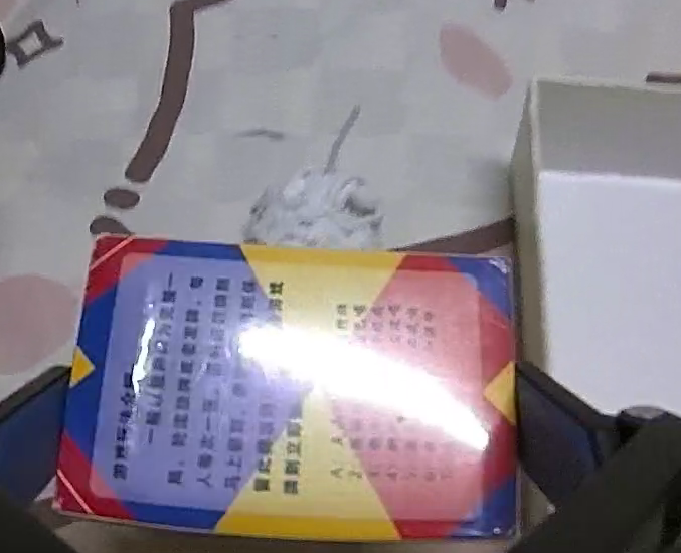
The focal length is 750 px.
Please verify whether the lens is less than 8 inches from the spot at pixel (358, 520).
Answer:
Yep.
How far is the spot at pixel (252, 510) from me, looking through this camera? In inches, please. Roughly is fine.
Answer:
Approximately 5 inches.
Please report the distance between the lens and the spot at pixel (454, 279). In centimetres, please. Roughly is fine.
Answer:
Approximately 14 centimetres.
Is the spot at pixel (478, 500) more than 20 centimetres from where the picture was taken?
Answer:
Nope.
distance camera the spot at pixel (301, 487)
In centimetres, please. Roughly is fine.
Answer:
Approximately 12 centimetres.
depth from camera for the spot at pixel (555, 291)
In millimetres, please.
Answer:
Approximately 274 millimetres.
